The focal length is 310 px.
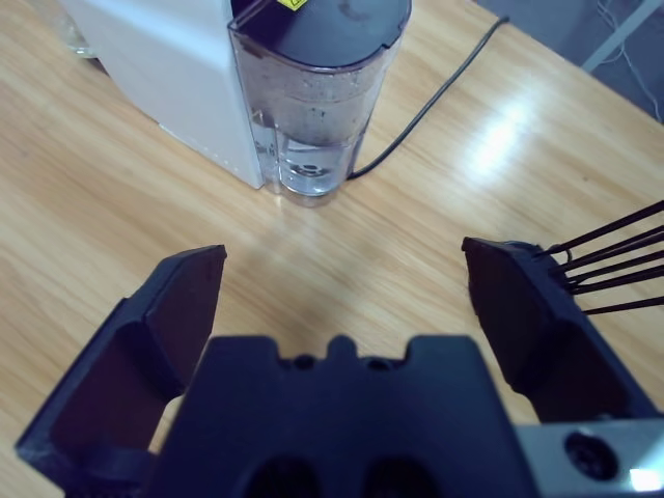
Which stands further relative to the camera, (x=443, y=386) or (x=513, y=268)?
(x=513, y=268)

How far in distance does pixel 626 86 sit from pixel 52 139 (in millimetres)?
2265

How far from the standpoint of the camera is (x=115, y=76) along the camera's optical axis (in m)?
0.28

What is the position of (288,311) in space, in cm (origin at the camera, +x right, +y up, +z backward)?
(-4.7, -4.5, -28.3)

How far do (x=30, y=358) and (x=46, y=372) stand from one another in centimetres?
1.9

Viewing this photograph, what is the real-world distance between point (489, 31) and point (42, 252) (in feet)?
1.88

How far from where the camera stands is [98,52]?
0.26m

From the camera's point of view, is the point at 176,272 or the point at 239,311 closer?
the point at 176,272

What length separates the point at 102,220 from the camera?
284 mm

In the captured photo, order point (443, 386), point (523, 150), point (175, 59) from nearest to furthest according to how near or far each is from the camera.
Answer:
1. point (443, 386)
2. point (175, 59)
3. point (523, 150)

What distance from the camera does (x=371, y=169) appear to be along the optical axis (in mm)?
333

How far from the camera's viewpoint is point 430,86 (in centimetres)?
37.8

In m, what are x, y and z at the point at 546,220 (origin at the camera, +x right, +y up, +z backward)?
(0.233, 0.048, -0.347)

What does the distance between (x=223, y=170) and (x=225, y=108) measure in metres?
0.11

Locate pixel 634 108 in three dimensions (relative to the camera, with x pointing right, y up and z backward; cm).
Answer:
(41.2, 21.7, -41.6)

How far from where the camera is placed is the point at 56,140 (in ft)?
0.98

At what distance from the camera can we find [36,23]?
33.4 centimetres

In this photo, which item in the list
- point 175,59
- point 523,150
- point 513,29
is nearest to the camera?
point 175,59

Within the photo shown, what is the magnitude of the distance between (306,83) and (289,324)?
193mm

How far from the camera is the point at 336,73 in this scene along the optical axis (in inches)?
6.19

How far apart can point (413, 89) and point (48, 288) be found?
0.43 meters

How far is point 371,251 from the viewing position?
1.018 feet
